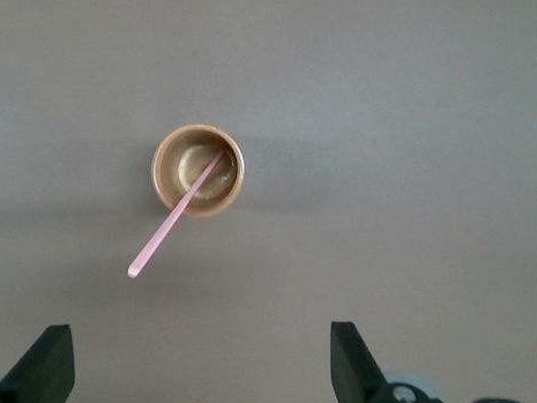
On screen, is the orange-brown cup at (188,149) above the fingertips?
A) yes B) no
A
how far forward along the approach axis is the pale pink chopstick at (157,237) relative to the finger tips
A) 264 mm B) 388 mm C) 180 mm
C
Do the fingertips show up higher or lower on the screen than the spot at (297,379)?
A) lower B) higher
B
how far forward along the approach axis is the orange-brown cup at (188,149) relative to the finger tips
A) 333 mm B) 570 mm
A
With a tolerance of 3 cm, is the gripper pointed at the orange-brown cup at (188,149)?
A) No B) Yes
A
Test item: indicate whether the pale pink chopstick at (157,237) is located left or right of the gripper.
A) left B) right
A
